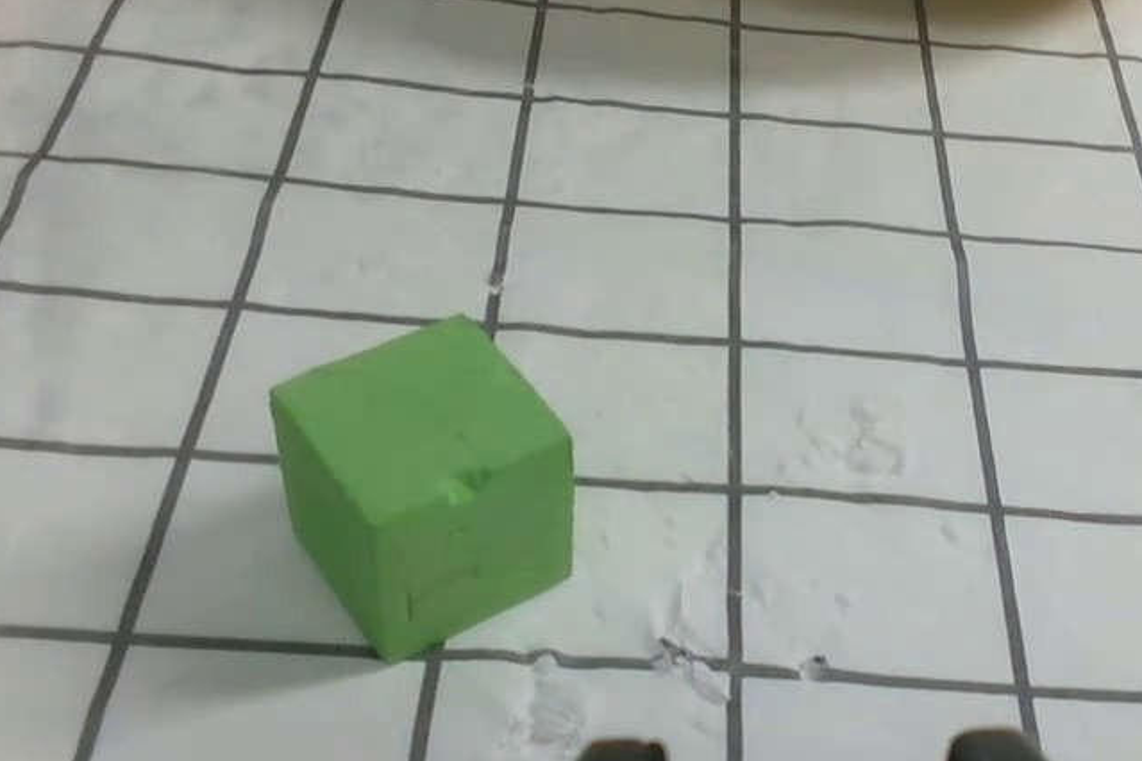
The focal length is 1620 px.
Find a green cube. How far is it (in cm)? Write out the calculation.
Position in the image: (424, 440)
Opposite edges: (366, 350), (494, 611)
Size in the image = √((494 - 366)² + (611 - 350)²) = 291 px
Actual size ≈ 4.6 cm
Distance from the camera = focal length · actual size / size in the image = 1620 · 4.6 / 291 = 25.6 cm
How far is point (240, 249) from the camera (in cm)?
32.3
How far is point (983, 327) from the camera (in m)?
0.33
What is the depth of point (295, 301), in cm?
31.4
